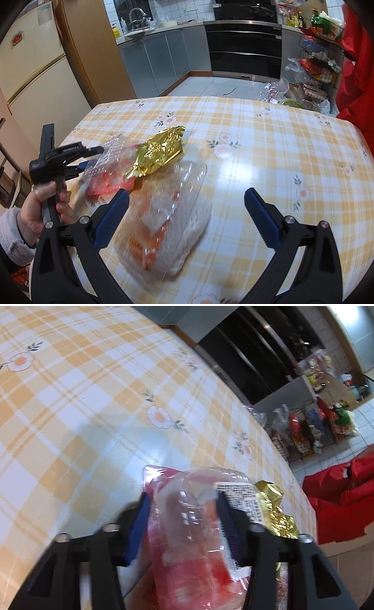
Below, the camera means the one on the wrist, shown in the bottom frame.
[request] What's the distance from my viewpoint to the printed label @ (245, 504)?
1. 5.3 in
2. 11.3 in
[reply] 1
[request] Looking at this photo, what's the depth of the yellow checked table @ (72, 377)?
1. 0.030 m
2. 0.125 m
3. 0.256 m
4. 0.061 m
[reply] 2
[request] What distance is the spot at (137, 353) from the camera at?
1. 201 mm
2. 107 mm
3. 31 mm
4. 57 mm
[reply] 1
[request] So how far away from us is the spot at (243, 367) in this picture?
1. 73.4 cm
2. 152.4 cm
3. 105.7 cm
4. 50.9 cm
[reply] 2
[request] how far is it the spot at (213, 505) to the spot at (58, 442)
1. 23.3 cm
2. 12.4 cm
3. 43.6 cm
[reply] 2
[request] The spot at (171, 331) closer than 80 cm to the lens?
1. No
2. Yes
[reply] 1
